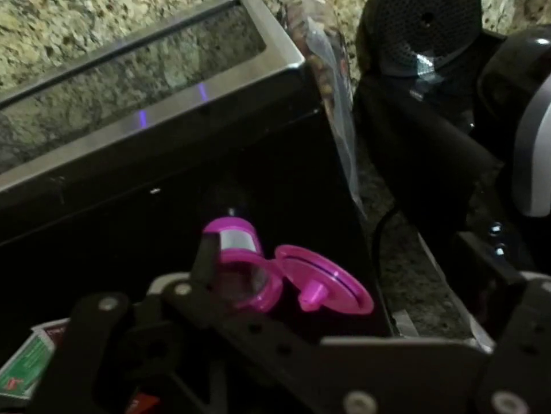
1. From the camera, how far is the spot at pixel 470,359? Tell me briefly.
Looks like 9.3 cm.
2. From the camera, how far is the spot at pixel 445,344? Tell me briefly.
Looks like 9.9 cm.
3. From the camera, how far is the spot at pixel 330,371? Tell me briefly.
Looks like 7.7 cm.
